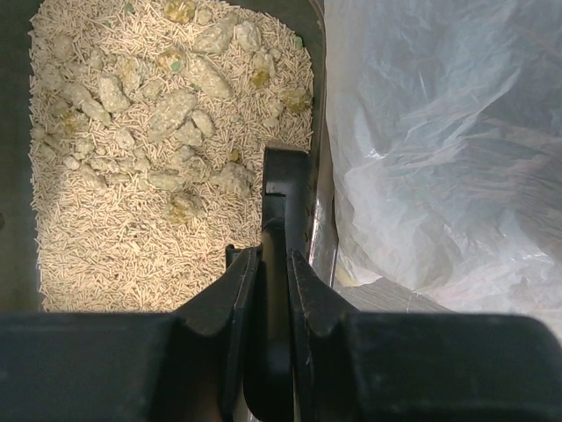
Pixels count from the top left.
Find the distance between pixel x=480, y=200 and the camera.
about 142 millimeters
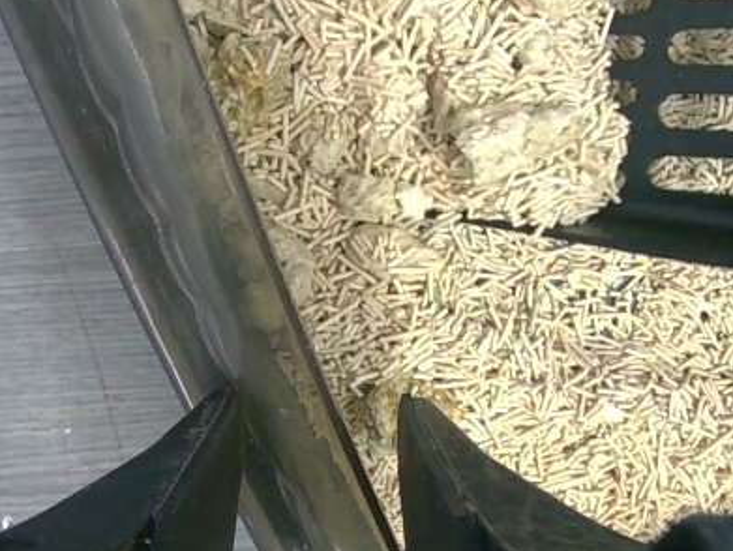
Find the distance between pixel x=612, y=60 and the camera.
about 194 millimeters
